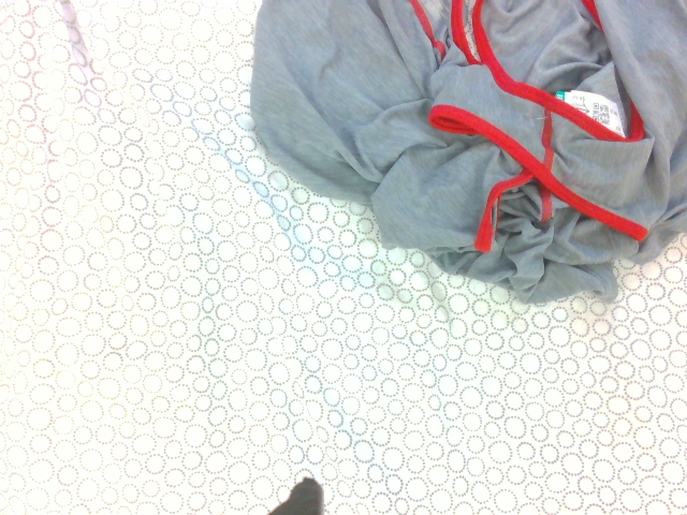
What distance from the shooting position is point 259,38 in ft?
1.64

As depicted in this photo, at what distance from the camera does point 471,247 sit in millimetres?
482

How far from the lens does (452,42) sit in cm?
51.4

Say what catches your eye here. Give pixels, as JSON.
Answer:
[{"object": "bed cover", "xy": [215, 354]}, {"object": "small white label", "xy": [593, 107]}]

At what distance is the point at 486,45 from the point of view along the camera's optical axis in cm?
50.8

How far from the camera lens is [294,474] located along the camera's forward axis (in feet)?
1.66

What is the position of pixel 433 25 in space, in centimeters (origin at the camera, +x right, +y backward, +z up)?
(7.0, -51.8, 17.9)

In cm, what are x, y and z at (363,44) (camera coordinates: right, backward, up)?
(1.4, -50.8, 16.1)

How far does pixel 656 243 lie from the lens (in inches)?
19.94

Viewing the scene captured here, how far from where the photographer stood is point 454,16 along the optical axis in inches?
20.26

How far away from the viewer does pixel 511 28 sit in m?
0.52
